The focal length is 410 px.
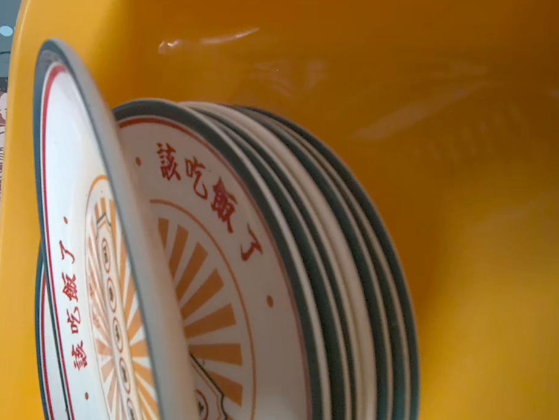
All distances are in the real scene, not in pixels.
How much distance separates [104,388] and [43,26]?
0.513ft

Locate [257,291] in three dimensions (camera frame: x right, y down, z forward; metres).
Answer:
(-0.006, 0.020, 0.106)

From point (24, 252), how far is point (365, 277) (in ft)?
0.587

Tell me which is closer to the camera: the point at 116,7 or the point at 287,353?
the point at 287,353

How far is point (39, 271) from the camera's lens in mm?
196

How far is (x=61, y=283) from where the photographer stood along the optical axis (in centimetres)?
18.9

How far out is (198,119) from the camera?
0.116 metres

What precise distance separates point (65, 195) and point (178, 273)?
83mm

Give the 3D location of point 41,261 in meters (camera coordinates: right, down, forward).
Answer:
(-0.126, 0.025, 0.195)

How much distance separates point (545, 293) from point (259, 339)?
79 millimetres

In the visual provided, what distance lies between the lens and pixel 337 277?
0.104 meters

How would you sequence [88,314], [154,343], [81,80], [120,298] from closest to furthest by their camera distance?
1. [154,343]
2. [81,80]
3. [120,298]
4. [88,314]

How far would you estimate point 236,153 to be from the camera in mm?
109

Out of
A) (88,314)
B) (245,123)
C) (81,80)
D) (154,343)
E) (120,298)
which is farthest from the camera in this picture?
(88,314)

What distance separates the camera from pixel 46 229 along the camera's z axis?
0.186 meters

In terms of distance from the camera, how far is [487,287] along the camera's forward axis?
5.28 inches

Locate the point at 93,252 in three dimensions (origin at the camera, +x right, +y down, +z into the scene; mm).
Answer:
(-83, 18, 169)

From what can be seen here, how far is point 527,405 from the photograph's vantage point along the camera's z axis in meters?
0.127

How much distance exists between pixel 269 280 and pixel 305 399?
28 millimetres

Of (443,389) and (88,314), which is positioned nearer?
(443,389)

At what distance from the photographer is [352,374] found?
0.331 ft

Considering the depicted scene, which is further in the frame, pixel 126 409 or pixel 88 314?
pixel 88 314

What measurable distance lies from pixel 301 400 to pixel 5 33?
0.259 metres
